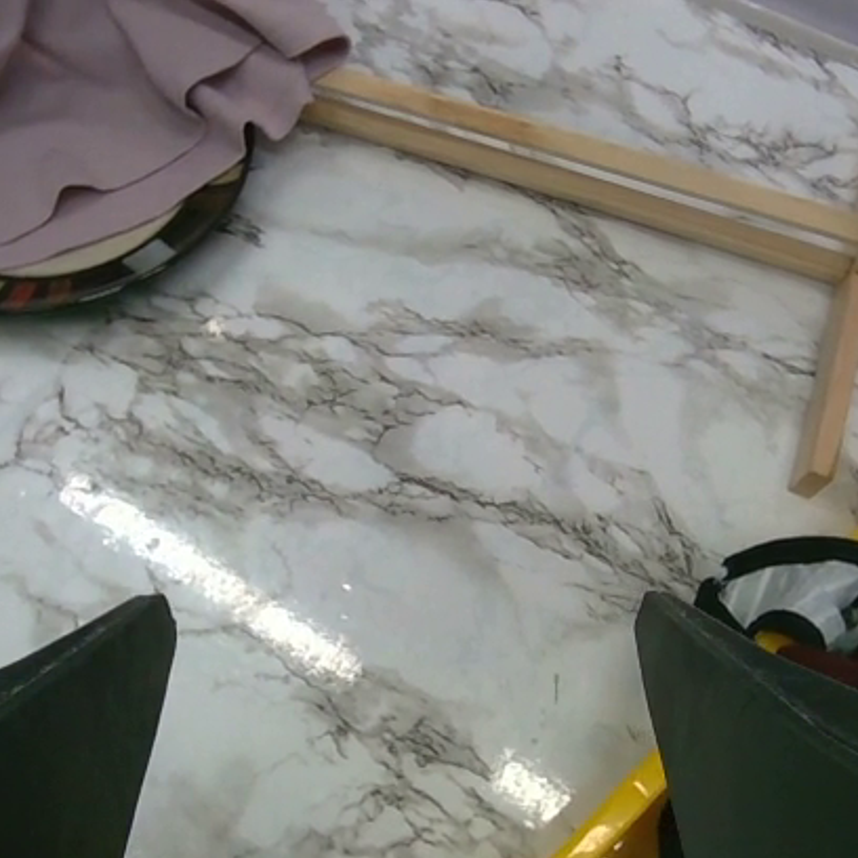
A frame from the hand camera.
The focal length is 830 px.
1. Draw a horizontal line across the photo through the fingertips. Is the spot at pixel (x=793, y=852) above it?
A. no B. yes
A
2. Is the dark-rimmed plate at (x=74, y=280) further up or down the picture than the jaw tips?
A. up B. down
A
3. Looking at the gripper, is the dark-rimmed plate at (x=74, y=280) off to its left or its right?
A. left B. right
A
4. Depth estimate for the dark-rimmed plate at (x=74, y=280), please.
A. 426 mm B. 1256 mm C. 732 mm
A
